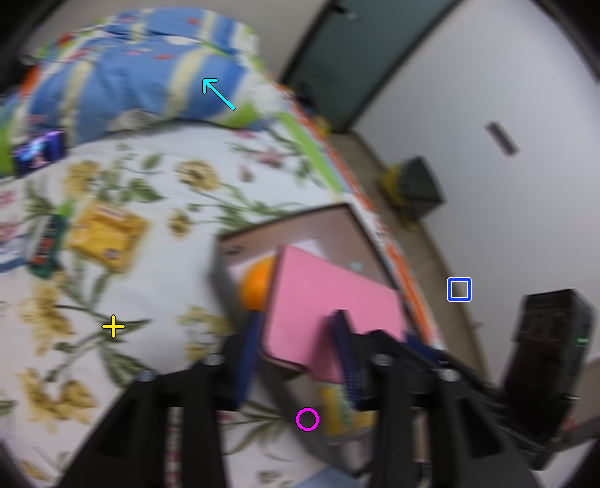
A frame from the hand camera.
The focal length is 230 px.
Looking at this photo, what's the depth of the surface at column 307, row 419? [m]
~0.187 metres

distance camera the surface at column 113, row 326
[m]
~0.219 metres

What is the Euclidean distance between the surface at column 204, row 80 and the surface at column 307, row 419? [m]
~0.540 metres

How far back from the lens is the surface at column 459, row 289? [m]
~1.516 metres

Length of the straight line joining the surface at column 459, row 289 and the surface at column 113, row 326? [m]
~2.022 metres

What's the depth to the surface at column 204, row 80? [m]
~0.314 metres

